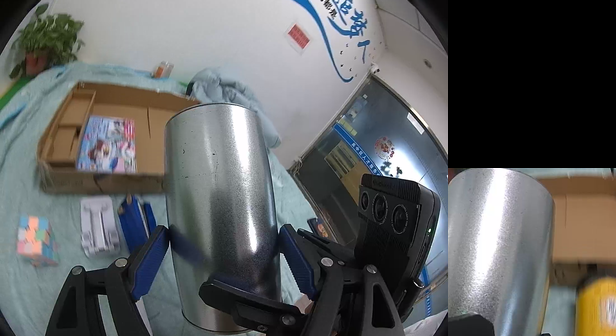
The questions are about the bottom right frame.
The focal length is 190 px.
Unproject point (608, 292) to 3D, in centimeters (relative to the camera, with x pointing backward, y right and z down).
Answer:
(-22.0, 9.7, 4.4)

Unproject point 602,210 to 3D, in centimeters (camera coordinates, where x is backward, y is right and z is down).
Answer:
(-49.4, 19.6, -11.3)

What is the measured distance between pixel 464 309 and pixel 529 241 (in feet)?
0.157

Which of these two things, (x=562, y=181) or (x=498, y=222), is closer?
(x=498, y=222)

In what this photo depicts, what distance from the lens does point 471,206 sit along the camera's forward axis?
0.098 meters

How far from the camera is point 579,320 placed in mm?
220

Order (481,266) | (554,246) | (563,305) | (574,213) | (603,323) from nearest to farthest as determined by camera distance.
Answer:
(481,266), (603,323), (563,305), (554,246), (574,213)

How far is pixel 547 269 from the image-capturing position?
0.114 m

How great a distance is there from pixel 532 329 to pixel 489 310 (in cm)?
2.8

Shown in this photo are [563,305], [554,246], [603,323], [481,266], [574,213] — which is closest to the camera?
[481,266]

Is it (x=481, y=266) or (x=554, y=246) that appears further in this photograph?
(x=554, y=246)

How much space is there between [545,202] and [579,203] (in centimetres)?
45.5

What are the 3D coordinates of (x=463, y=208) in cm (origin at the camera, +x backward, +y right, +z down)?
(-9.8, -3.5, -2.4)

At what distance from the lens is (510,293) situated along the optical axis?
0.292 feet

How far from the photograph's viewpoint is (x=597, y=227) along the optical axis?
1.447ft

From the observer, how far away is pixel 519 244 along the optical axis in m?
0.098

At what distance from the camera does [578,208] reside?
52.2cm

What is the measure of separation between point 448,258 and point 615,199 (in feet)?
1.842

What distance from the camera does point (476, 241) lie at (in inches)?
3.56

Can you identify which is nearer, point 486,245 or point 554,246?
point 486,245

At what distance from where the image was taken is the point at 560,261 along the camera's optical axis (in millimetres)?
281

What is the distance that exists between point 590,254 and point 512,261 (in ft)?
1.015
